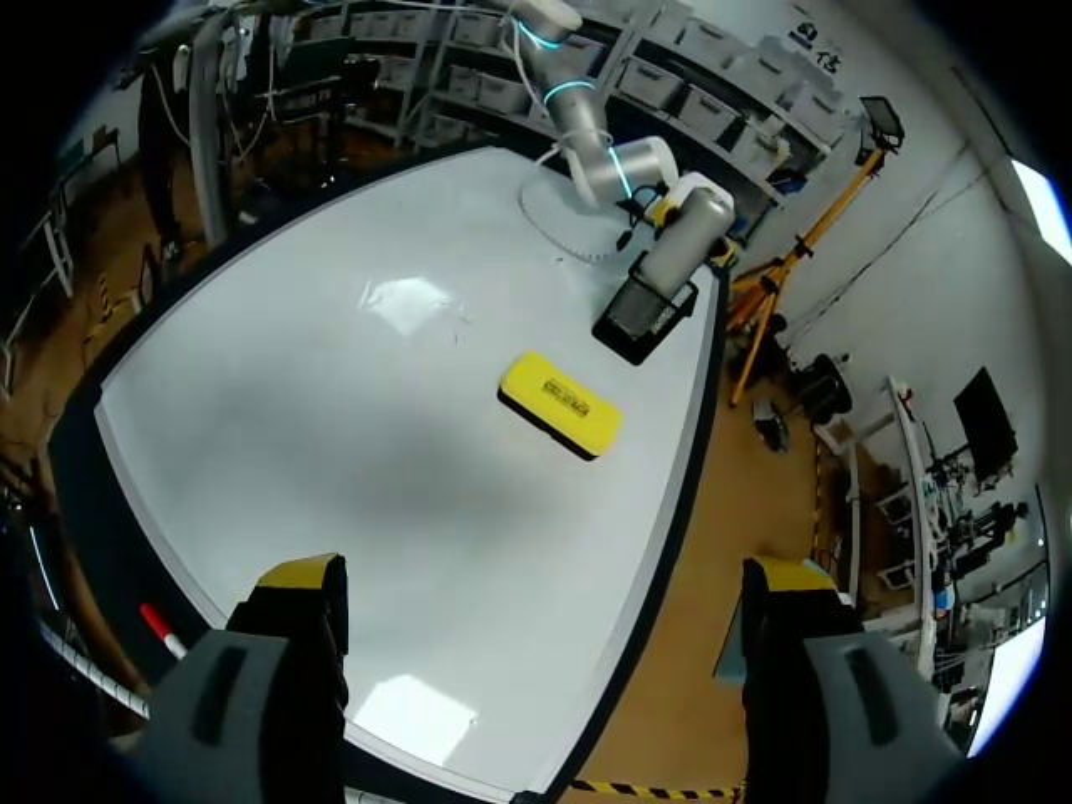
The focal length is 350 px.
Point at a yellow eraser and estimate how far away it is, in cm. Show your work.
Location: (538, 392)
Edge pixels: (509, 370), (612, 442)
Apparent span = √((612 - 509)² + (442 - 370)²) = 126 px
Physical span ≈ 11.1 cm
Distance from the camera = focal length · physical span / apparent span = 350 · 11.1 / 126 = 30.8 cm
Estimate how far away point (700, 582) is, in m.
1.17
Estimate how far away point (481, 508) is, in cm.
26.4
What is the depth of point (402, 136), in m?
1.94
